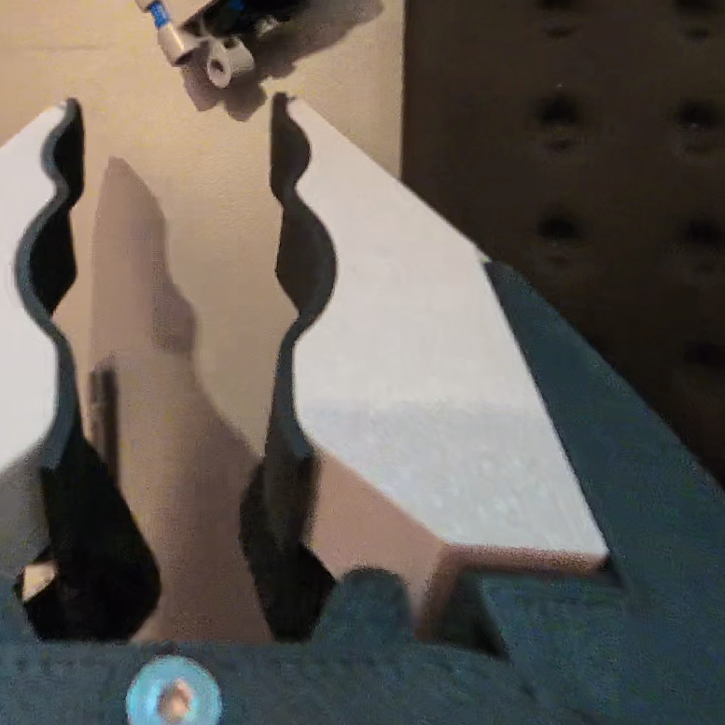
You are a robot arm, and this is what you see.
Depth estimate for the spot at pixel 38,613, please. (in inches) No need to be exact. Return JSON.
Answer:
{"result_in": 7}
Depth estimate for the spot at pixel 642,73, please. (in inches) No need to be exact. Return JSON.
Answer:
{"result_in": 6}
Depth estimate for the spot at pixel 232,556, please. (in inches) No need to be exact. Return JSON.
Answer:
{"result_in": 7}
